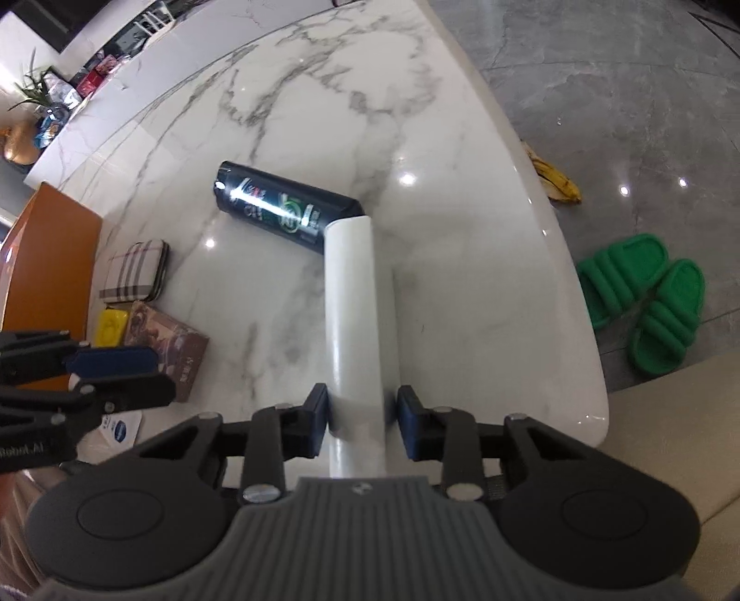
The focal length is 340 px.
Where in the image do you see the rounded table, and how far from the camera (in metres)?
(532, 296), 0.181 metres

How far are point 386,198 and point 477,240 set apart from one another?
0.229 ft

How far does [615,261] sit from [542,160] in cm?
28.5

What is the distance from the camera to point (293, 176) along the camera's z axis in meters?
0.264

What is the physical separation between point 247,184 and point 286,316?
102mm

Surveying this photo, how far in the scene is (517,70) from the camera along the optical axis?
721 millimetres

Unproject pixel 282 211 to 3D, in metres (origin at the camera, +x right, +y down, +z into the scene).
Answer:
(-0.053, -0.065, 0.213)

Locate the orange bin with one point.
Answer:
(51,273)

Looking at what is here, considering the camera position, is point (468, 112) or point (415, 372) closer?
point (415, 372)

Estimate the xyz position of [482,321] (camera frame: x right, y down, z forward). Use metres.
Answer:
(0.066, 0.006, 0.186)

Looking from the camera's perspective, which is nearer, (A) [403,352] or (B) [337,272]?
(B) [337,272]

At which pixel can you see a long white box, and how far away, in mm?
(354, 305), 132 mm

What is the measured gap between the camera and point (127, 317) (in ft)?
0.868

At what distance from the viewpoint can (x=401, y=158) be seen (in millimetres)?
236

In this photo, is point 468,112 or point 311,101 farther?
point 311,101

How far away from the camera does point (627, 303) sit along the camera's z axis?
451 millimetres

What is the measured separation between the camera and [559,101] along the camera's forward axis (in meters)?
0.653

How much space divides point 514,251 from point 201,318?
22.9 cm

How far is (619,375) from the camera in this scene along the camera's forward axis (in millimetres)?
470

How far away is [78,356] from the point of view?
5.66 inches
